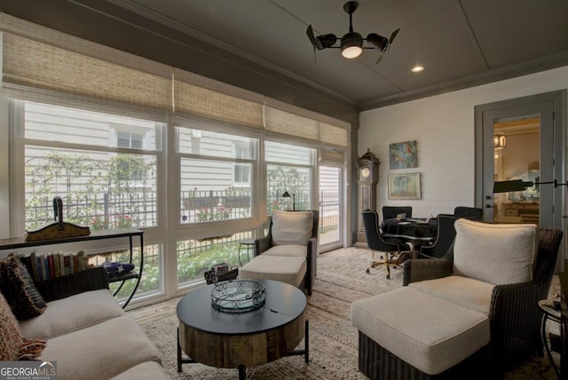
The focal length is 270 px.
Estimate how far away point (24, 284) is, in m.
1.613
